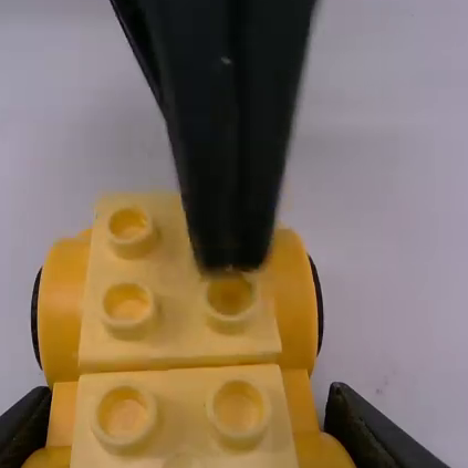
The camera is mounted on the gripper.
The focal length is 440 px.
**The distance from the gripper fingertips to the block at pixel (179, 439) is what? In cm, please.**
3.5 cm

